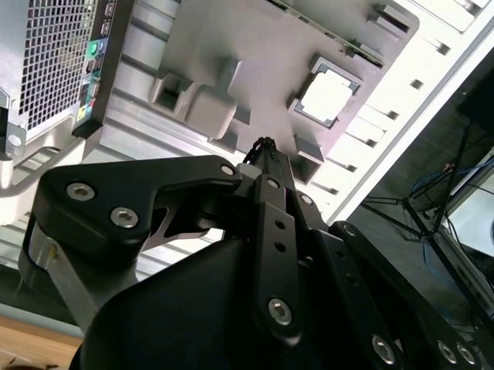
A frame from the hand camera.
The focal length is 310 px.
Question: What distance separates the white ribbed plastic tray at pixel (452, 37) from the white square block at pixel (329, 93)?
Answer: 135 millimetres.

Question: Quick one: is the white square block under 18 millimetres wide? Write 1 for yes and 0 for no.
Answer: 0

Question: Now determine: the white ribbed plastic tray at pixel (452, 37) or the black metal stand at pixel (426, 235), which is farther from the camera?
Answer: The black metal stand.

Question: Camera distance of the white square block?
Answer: 319 millimetres.

